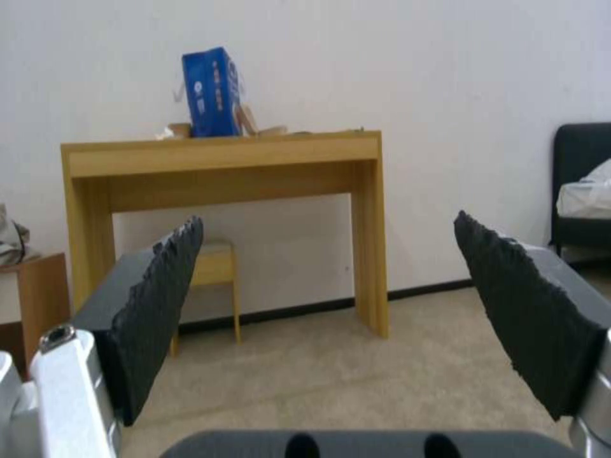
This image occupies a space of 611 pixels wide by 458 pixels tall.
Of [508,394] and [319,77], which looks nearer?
[508,394]

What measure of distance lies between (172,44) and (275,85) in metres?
0.582

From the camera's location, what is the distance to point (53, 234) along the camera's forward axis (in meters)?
1.621

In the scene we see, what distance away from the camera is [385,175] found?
1.952 metres

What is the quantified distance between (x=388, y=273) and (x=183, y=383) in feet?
4.169

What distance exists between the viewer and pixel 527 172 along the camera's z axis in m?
2.164

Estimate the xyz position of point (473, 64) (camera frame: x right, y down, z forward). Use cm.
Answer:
(109.1, -80.7, 203.7)

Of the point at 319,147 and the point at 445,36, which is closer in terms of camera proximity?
the point at 319,147

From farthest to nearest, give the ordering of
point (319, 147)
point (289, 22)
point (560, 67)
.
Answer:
point (560, 67)
point (289, 22)
point (319, 147)

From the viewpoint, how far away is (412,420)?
3.218 feet

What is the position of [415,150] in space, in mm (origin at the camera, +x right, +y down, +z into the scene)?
(694, -372, 1986)

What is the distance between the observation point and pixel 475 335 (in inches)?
58.10

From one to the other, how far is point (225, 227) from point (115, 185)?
22.49 inches

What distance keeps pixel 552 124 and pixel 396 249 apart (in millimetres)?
1348

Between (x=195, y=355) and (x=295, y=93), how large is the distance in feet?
3.957

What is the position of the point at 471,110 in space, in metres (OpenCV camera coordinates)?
(1.090, -0.585, 2.053)

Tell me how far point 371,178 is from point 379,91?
1.999ft

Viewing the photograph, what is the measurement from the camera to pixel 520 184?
2.156 m

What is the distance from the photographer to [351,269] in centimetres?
194.6

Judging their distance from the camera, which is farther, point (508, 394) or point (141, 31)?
point (141, 31)

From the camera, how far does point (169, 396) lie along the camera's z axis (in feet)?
3.977

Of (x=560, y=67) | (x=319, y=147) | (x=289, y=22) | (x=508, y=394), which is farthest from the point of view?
(x=560, y=67)

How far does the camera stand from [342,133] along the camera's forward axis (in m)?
1.480
